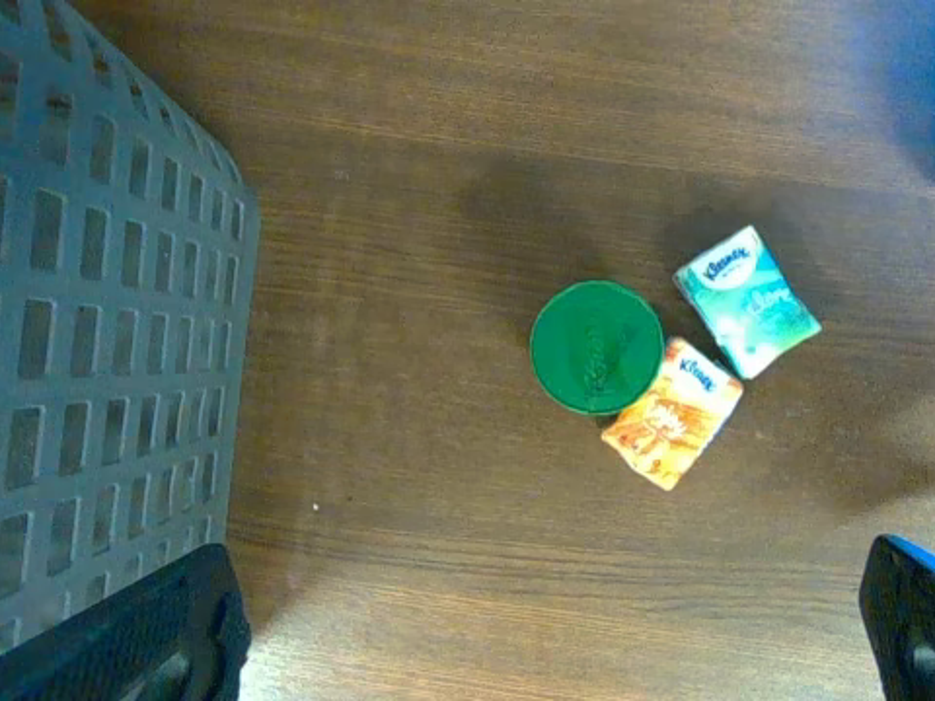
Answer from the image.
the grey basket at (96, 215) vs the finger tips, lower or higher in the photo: higher
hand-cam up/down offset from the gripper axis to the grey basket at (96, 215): 0.5 inches up
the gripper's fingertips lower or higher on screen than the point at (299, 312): lower
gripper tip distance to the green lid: 8.6 inches
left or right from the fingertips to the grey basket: left
